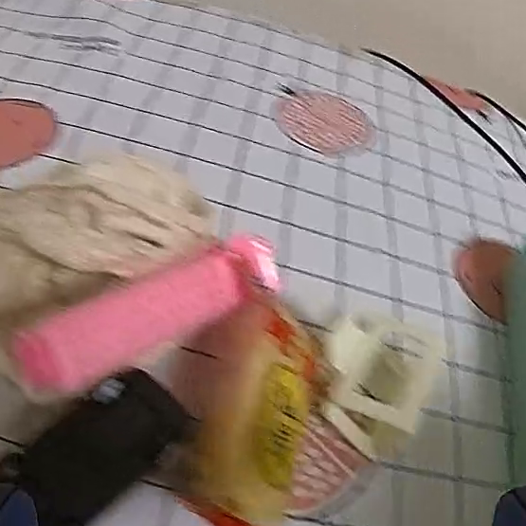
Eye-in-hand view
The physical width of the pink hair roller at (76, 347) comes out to 2 centimeters.
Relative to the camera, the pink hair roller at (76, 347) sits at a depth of 16 centimeters.
